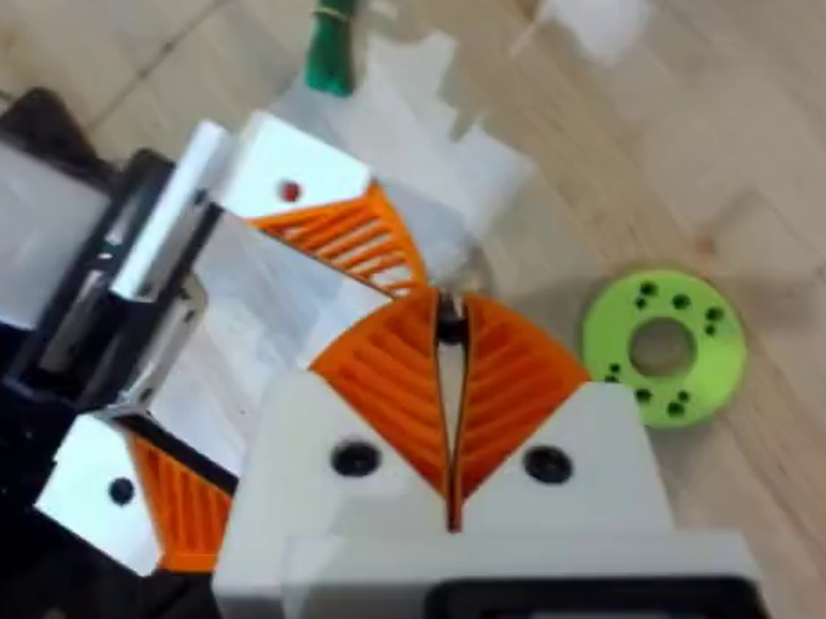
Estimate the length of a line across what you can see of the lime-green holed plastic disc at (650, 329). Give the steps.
True size ~ 9.3 cm
Endpoints: (605, 289), (728, 400)
Apparent size = sqrt((728 - 605)**2 + (400 - 289)**2) = 166 px
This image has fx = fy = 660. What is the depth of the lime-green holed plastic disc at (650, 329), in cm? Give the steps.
Depth = focal length * true size / apparent size = 660 * 9.3 / 166 = 37.0 cm
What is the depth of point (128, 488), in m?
0.251
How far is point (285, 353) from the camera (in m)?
0.437
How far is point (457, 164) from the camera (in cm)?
41.4
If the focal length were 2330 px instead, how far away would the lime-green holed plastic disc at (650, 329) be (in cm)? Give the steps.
Depth = focal length * true size / apparent size = 2330 * 9.3 / 166 = 130.5 cm
